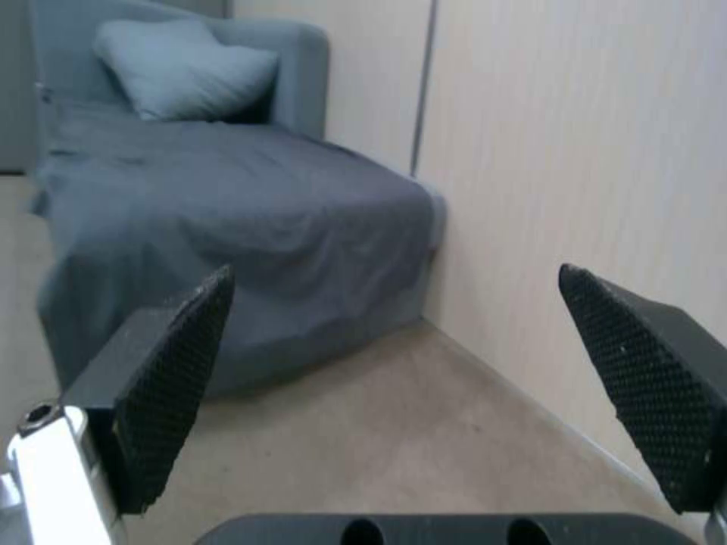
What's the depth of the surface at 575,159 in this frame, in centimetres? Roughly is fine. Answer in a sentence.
Measured from the camera, the surface at 575,159 is 70 centimetres away.
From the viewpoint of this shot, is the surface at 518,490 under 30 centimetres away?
no
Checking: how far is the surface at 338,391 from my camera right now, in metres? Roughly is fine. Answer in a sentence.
Measured from the camera, the surface at 338,391 is 0.78 metres away.
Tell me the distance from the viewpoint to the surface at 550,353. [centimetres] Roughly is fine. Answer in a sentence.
The surface at 550,353 is at a depth of 80 centimetres.
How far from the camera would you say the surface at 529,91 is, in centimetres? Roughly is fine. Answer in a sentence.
The distance between the lens and the surface at 529,91 is 75 centimetres.
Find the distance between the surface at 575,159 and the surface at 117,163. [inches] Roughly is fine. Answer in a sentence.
Going straight from the surface at 575,159 to the surface at 117,163 covers 33 inches.
